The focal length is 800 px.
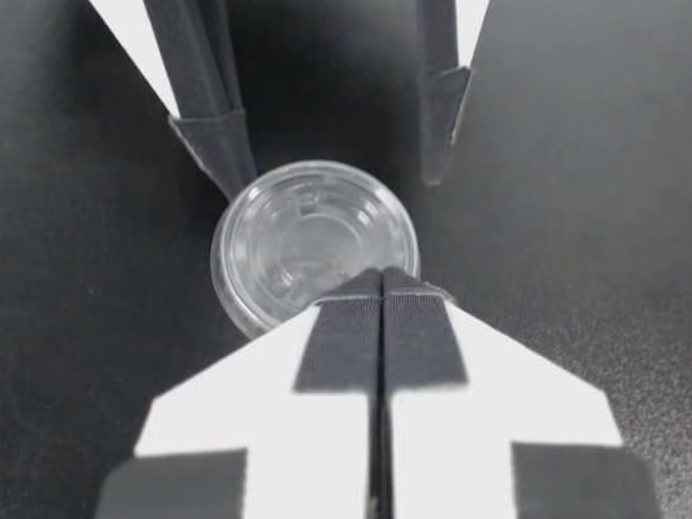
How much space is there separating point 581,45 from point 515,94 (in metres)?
0.029

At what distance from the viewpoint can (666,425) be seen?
0.645 feet

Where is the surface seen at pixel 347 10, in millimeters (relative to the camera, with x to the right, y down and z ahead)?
(1, -71, 226)

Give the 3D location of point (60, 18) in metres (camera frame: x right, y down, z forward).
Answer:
(-0.075, -0.064, 0.214)

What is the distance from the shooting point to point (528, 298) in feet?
0.668

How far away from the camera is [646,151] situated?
8.81 inches

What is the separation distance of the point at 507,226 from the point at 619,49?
0.234 feet

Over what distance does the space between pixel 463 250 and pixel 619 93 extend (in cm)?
7.2

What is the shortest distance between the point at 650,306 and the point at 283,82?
114 mm

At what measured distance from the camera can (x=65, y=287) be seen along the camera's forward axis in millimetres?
190

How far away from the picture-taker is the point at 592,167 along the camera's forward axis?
0.720 feet

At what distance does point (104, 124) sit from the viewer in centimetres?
20.5

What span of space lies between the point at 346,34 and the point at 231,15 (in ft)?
0.105

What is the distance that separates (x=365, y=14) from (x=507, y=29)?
1.65 inches

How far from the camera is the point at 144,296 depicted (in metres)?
0.191

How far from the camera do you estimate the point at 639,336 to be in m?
0.204

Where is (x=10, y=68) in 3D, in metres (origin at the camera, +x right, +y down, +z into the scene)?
(-0.085, -0.049, 0.207)

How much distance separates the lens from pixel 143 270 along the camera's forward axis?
0.193m
